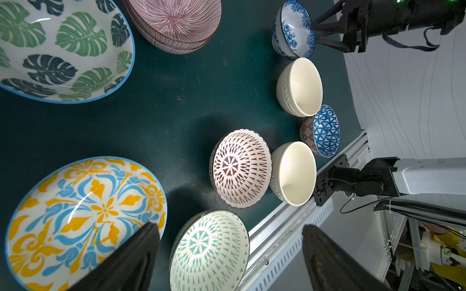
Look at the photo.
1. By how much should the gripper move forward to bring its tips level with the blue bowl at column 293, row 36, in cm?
34.9 cm
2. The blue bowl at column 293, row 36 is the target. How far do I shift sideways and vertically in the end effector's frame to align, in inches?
5.4 in to the right / 4.6 in up
